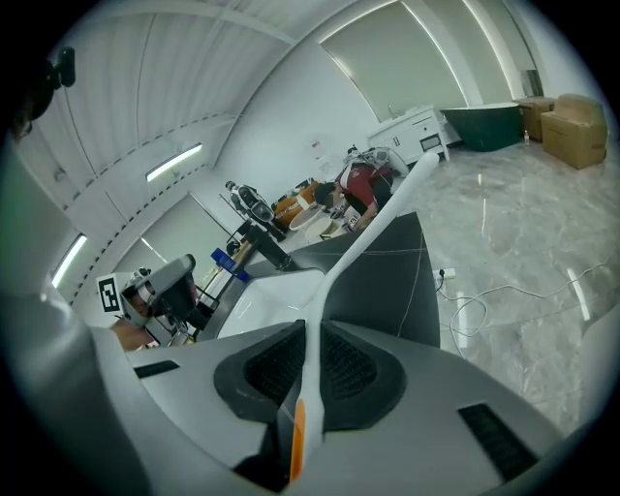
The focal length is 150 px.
Q1. I'd like the distance from the camera to the surface at x=201, y=259.
[A] 20.1m
[B] 6.2m
[C] 11.1m
[D] 3.4m
A1. [D] 3.4m

Q2. How far is it from the surface at x=327, y=114 over to the surface at x=264, y=136?
[A] 2.0m
[B] 1.0m
[C] 2.9m
[D] 1.4m
A2. [D] 1.4m

Q3. Estimate depth: the surface at x=192, y=208.
[A] 0.5m
[B] 1.0m
[C] 1.8m
[D] 3.3m
A3. [D] 3.3m

Q4. How far does the surface at x=426, y=201 sit from the surface at x=242, y=259?
[A] 1.8m
[B] 4.1m
[C] 1.2m
[D] 2.7m
A4. [A] 1.8m

Q5. Give me the depth of the surface at x=264, y=136.
[A] 2.6m
[B] 5.4m
[C] 11.1m
A5. [A] 2.6m

Q6. Which has the lower depth value, the surface at x=231, y=296 or the surface at x=327, y=114?
[A] the surface at x=327, y=114
[B] the surface at x=231, y=296
A6. [B] the surface at x=231, y=296

Q7. Give me the range from the camera to the surface at x=426, y=201.
[A] 1.3m
[B] 2.3m
[C] 4.2m
A7. [A] 1.3m

Q8. Could you estimate how far the surface at x=242, y=259 is from the camera?
[A] 0.3m
[B] 0.4m
A8. [B] 0.4m

